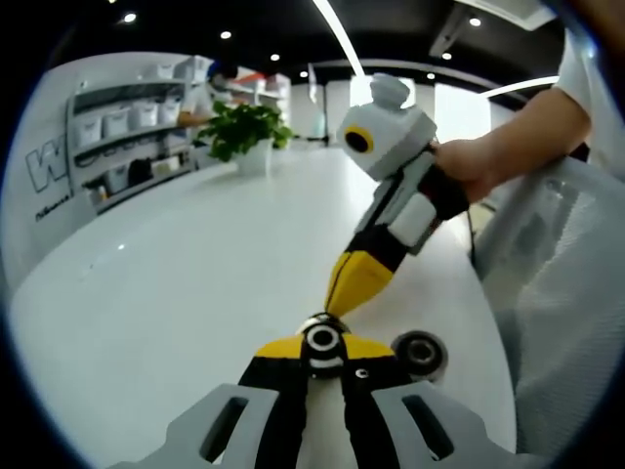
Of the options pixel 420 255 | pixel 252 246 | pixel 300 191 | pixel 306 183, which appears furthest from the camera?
pixel 306 183

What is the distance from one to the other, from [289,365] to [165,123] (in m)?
2.433

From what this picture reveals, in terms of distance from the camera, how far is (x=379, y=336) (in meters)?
0.142

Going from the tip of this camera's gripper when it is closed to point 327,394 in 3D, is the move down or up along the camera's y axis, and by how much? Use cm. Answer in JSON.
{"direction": "down", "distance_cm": 3.7}

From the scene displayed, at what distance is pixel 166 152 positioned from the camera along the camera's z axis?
6.579 feet

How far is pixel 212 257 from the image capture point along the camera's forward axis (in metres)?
0.242

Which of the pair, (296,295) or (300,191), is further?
(300,191)

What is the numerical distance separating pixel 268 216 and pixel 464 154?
0.308 metres

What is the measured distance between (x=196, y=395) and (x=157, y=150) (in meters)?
2.952

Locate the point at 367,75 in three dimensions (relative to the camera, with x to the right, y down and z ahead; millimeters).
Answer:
(1177, -4020, 3788)

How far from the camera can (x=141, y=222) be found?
378 millimetres

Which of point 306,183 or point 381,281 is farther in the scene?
point 306,183

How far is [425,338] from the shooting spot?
11.6 cm

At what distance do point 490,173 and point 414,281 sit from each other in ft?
0.441

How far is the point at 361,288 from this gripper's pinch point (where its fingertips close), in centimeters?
3.9

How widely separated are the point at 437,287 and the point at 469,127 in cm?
555.9

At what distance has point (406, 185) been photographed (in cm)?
13.4

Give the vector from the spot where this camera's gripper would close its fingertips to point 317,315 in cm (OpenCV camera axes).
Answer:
(-0.5, -0.5, 2.8)

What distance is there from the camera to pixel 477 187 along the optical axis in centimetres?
14.9

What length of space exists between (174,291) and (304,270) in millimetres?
149

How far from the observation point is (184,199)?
19.85 inches

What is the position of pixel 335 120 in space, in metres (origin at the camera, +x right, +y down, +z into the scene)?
(0.400, -2.973, 4.527)

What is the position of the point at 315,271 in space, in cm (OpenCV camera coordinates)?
(-0.3, 3.2, 21.7)

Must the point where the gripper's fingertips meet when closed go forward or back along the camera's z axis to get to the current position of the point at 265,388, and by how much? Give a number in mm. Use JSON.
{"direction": "back", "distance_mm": 58}

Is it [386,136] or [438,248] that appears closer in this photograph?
[386,136]

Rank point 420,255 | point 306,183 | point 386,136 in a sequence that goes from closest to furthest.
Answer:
1. point 386,136
2. point 420,255
3. point 306,183

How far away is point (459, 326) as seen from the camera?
0.138m
